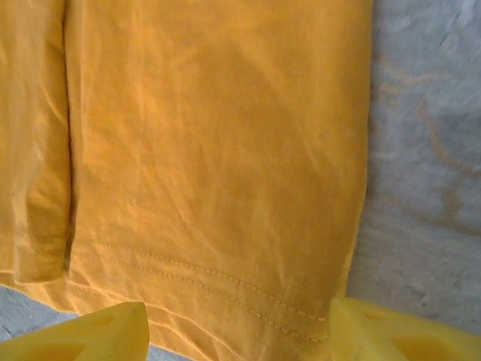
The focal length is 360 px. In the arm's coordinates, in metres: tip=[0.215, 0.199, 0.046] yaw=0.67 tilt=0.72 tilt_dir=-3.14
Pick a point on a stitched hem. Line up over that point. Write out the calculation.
Stitched hem: pixel (242, 301)
Going straight down, the gripper lands at: (273, 296)
Error right in the picture ≈ -0.012 m
Error up in the picture ≈ -0.003 m
Picture right, in the arm's axes = (cos(yaw), sin(yaw)) = (cos(0.67), sin(0.67)) = (0.784, 0.621)
Picture up, in the arm's axes = (-sin(yaw), cos(yaw)) = (-0.621, 0.784)
Move = error right × picture right + error up × picture up = -0.012 × (0.784, 0.621) + (-0.003) × (-0.621, 0.784) = (-0.008, -0.010) m
Goal = tip + move = (0.215, 0.199) + (-0.008, -0.010) = (0.207, 0.189) m
Distance to move = √((-0.008)² + (-0.010)²) = 0.013 m
Already lined up (within 0.02 m)? 0.013 < 0.02, so yes
